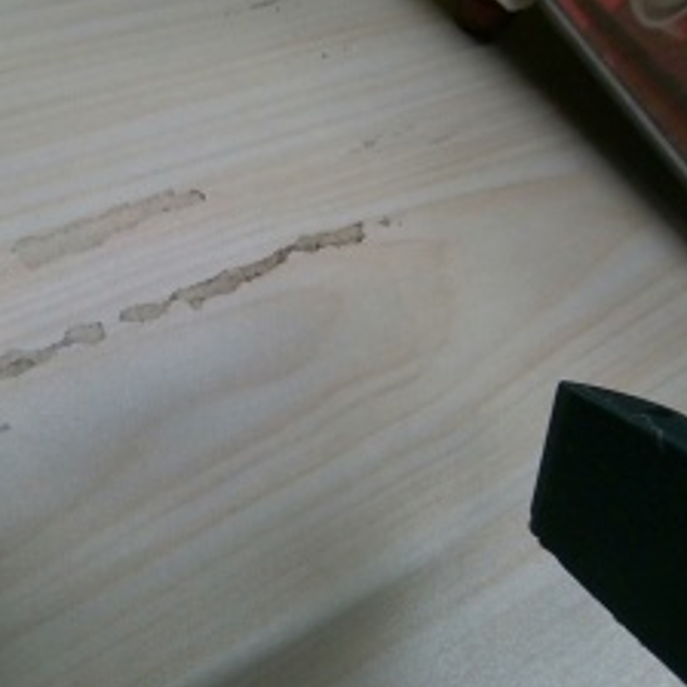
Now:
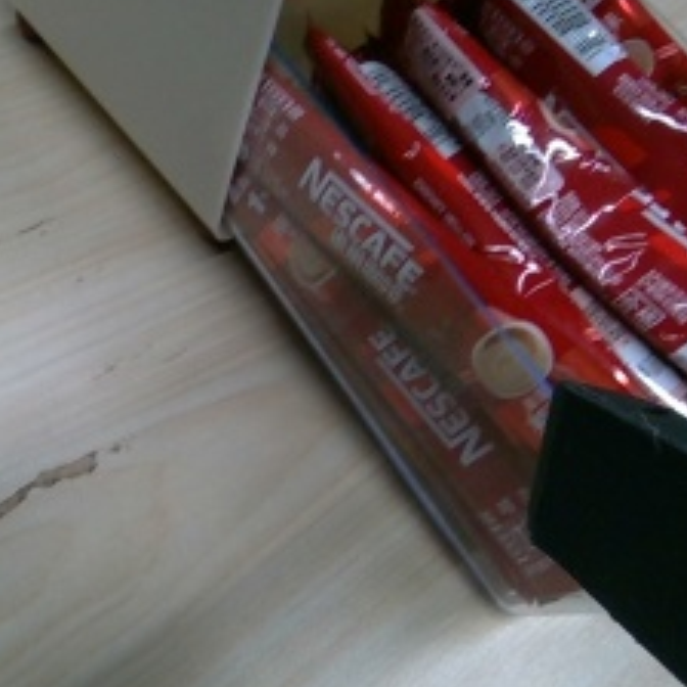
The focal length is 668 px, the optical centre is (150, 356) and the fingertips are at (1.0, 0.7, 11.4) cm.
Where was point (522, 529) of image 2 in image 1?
out of view
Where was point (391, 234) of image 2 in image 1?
out of view
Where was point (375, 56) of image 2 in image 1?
out of view
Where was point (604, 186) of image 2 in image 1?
out of view
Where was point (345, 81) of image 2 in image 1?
out of view
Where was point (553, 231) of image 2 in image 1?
out of view
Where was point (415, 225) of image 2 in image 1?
out of view
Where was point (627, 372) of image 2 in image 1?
out of view
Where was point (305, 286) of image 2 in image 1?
[651, 27]
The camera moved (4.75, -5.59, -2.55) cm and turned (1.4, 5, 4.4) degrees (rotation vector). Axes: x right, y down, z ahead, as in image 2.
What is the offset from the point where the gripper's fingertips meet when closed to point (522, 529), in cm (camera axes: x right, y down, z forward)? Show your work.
Match in image 1: out of view, so can't triangulate
Estimated depth ≈ 15.5 cm
Right of the camera = (x - centre x) × depth / focal length = (522 - 150) × 15.5 / 668 = 8.6 cm
Down from the camera = (y - centre y) × depth / focal length = (529 - 356) × 15.5 / 668 = 4.0 cm
Offset = (right, down, depth) - fingertips = (8.6, 4.0, 15.5) - (1.0, 0.7, 11.4) = (7.6, 3.3, 4.1) cm
If I closed now, would that point be between the fingertips? no
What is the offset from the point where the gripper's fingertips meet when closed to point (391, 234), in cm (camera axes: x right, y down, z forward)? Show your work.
Match in image 1: out of view, so can't triangulate
Estimated depth ≈ 14.7 cm
Right of the camera = (x - centre x) × depth / focal length = (391 - 150) × 14.7 / 668 = 5.3 cm
Down from the camera = (y - centre y) × depth / focal length = (234 - 356) × 14.7 / 668 = -2.7 cm
Offset = (right, down, depth) - fingertips = (5.3, -2.7, 14.7) - (1.0, 0.7, 11.4) = (4.3, -3.4, 3.3) cm
If I closed now, would that point be between the fingertips? no
